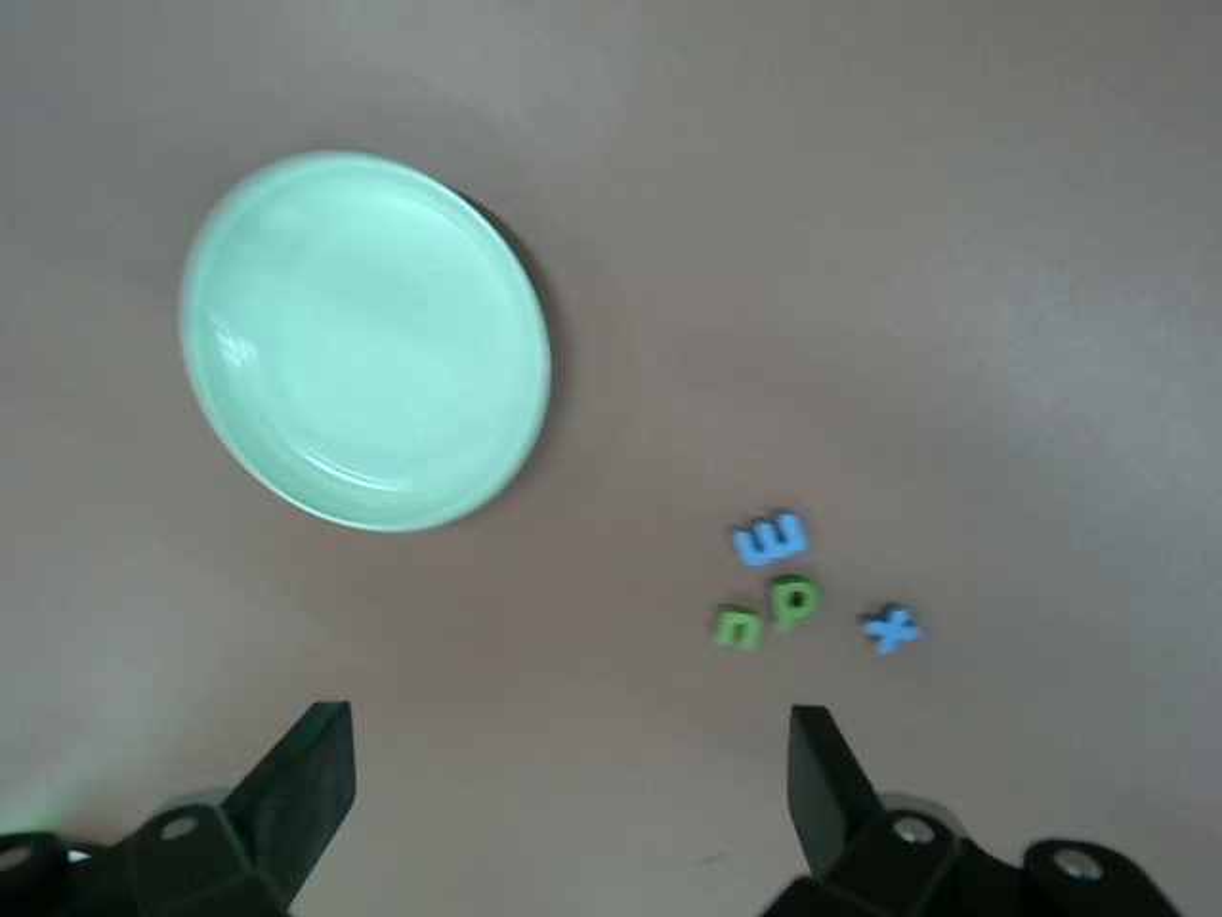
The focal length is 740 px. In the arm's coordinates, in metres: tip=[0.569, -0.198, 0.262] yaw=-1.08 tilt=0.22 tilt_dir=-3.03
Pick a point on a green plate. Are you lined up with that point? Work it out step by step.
Green plate: pixel (363, 341)
Going straight down, the gripper lands at: (637, 437)
Error right in the image ~ -0.152 m
Error up in the image ~ 0.056 m
Image right, in the arm's axes = (cos(yaw), sin(yaw)) = (cos(-1.08), sin(-1.08)) = (0.471, -0.882)
Image up, in the arm's axes = (-sin(yaw), cos(yaw)) = (0.882, 0.471)
Move = error right * image right + error up * image up = -0.152 * (0.471, -0.882) + 0.056 * (0.882, 0.471) = (-0.022, 0.160) m
Goal = tip + move = (0.569, -0.198) + (-0.022, 0.160) = (0.547, -0.038) m
Length of the move = sqrt((-0.022)**2 + 0.160**2) = 0.162 m
Lined up (within 0.02 m)? 0.162 >= 0.02, so no
